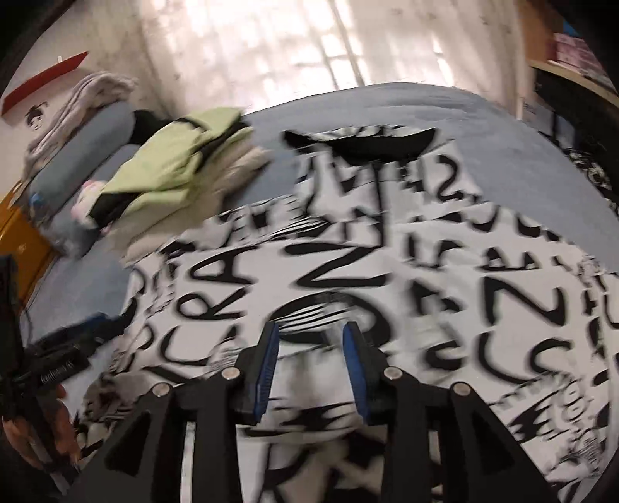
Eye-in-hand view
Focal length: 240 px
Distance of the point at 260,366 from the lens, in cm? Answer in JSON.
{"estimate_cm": 8.6}
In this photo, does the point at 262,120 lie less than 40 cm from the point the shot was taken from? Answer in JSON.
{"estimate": false}
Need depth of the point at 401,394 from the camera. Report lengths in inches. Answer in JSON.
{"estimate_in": 2.6}
